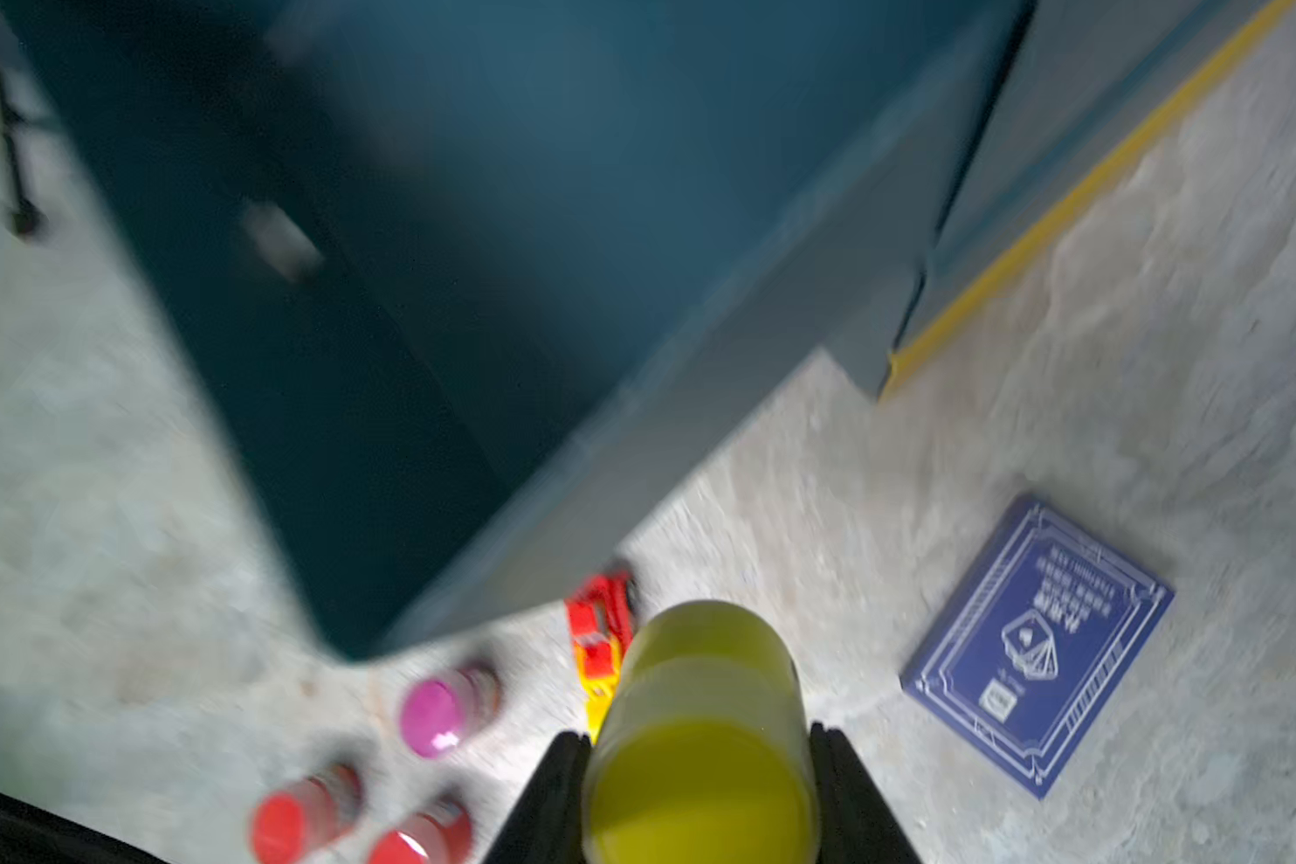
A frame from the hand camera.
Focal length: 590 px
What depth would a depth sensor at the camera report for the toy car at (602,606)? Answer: 25.8 centimeters
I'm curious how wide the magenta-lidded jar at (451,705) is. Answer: 3.0 centimeters
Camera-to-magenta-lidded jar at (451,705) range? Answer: 25.5 centimeters
